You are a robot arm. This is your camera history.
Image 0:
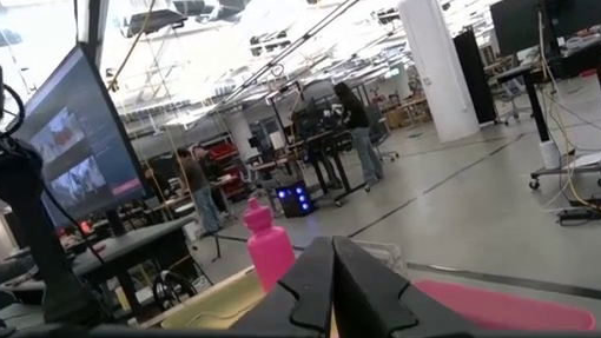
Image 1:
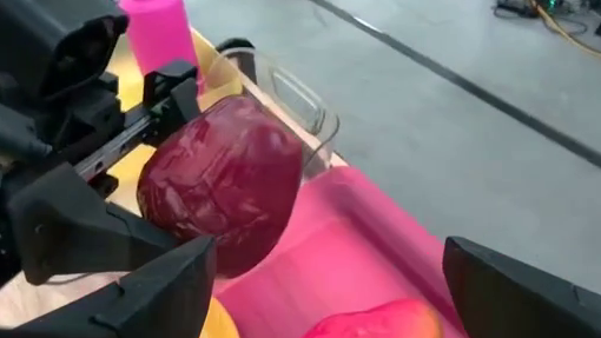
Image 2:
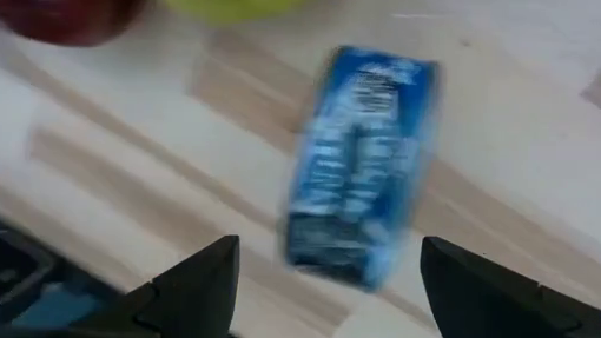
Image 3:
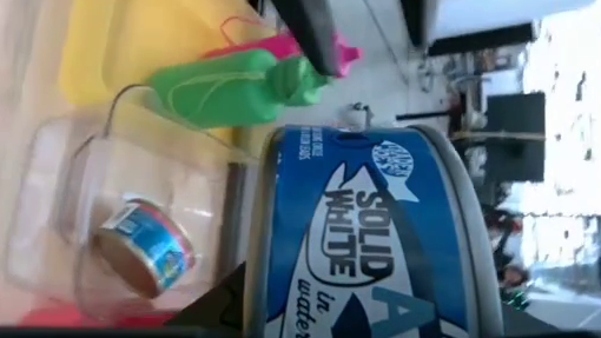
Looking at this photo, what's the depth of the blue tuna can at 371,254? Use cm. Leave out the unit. 6
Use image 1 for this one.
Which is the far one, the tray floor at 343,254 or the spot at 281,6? spot at 281,6
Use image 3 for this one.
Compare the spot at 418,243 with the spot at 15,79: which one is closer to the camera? spot at 418,243
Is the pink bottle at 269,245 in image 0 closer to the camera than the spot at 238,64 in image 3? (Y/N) N
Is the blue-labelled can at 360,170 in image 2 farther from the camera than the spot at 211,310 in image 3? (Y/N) Y
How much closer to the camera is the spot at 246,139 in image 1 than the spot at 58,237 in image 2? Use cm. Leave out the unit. 7
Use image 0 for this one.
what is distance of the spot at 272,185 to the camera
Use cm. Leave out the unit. 583
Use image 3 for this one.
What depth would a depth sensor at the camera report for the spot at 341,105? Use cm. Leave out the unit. 339
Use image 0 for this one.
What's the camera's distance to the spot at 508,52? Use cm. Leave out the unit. 301
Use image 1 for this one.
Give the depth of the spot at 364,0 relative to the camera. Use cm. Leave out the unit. 261
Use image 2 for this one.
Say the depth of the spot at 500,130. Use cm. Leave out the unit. 17
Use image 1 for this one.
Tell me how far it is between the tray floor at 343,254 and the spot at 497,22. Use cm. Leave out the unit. 250
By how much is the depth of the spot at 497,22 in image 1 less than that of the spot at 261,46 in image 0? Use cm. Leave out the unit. 339
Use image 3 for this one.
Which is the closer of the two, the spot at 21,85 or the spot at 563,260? spot at 21,85
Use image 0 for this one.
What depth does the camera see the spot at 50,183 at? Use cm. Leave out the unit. 131
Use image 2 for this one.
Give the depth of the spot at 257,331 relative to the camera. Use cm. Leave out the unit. 23
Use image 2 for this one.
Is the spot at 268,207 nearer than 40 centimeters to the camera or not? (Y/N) Y
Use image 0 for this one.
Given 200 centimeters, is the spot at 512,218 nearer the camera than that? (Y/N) N
